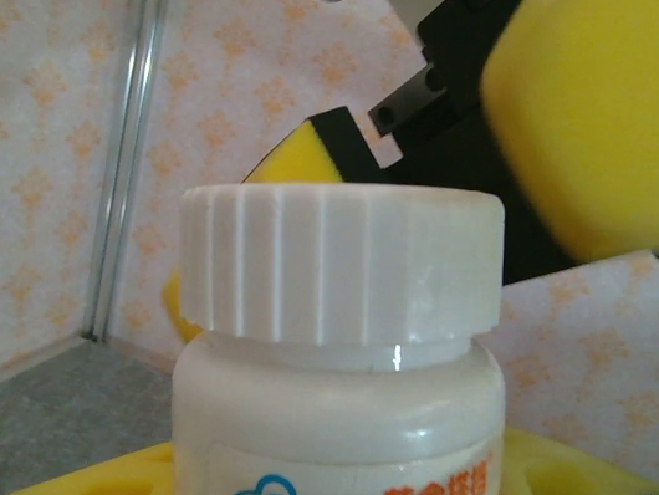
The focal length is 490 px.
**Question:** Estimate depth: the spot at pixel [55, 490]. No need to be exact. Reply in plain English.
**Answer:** The camera is 6 centimetres from the spot at pixel [55, 490].

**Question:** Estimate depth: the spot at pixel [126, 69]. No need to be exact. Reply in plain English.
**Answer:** The camera is 66 centimetres from the spot at pixel [126, 69].

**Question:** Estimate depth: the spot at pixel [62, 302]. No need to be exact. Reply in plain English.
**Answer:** The camera is 70 centimetres from the spot at pixel [62, 302].

